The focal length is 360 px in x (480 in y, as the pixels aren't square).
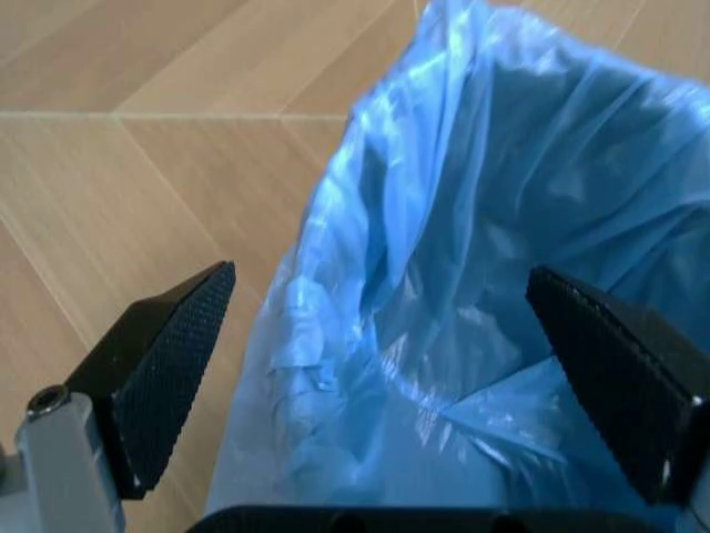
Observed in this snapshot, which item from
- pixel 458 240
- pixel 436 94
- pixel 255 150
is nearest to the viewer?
pixel 436 94

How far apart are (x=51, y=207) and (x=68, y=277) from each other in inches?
2.70

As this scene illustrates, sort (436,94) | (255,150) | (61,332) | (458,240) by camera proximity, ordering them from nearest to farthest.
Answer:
(436,94), (458,240), (61,332), (255,150)

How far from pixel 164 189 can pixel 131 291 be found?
93 mm

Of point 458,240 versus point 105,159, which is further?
point 105,159

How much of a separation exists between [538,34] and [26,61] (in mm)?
556

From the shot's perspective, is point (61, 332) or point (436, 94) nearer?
point (436, 94)

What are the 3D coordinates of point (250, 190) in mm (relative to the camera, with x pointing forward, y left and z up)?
(404, 115, 66)

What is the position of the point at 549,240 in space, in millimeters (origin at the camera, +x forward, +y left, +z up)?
(236, -131, 14)

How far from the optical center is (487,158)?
21.0 cm

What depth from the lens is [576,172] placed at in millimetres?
204

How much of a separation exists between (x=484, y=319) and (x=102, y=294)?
360mm

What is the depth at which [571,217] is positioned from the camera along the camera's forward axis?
0.719ft

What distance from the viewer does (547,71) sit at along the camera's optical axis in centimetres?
17.2

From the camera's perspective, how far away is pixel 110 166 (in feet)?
1.302

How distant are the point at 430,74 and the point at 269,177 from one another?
11.10 inches

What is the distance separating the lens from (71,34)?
0.448 m

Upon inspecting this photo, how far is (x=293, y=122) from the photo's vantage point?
0.438m

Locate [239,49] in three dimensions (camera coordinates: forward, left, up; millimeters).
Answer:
(466, 147, 215)

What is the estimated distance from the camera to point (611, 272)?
217mm

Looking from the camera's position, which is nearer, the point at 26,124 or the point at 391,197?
the point at 391,197

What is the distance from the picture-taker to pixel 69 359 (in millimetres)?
330

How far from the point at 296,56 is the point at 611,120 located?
1.272ft
